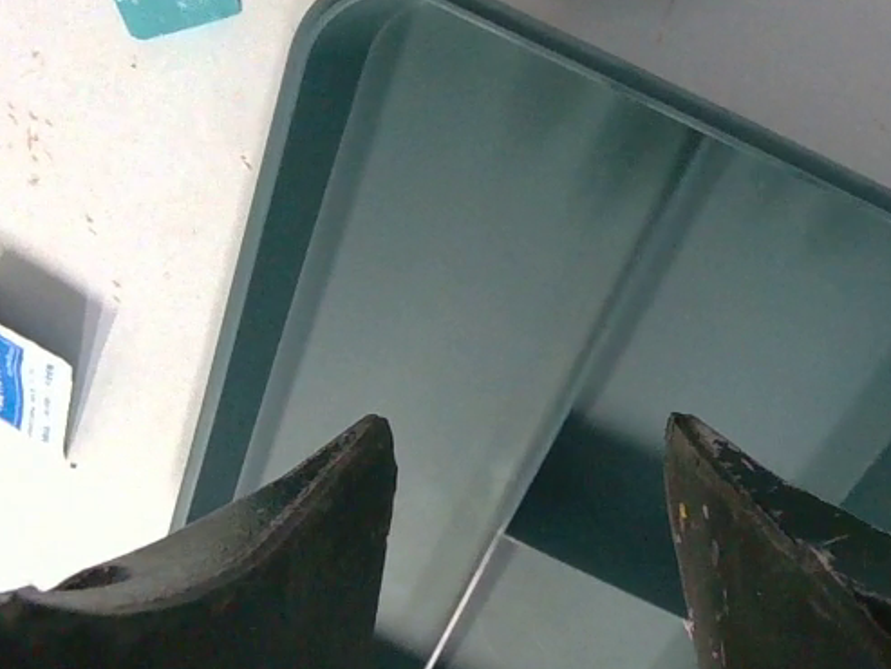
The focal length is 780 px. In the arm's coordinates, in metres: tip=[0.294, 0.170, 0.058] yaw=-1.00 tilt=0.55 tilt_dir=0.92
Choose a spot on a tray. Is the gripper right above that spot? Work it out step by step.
Tray: pixel (481, 230)
Where the gripper would land: (566, 347)
Gap right in the picture ~ -0.021 m
Gap up in the picture ~ 0.029 m
Picture right, in the arm's axes = (cos(yaw), sin(yaw)) = (cos(-1.00), sin(-1.00)) = (0.540, -0.841)
Picture up, in the arm's axes = (-sin(yaw), cos(yaw)) = (0.841, 0.540)
Move = gap right * picture right + gap up * picture up = -0.021 * (0.540, -0.841) + 0.029 * (0.841, 0.540) = (0.013, 0.033) m
Goal = tip + move = (0.294, 0.170) + (0.013, 0.033) = (0.307, 0.203) m
Distance to move = sqrt(0.013**2 + 0.033**2) = 0.035 m
Lined up (within 0.02 m)? 0.035 >= 0.02, so no
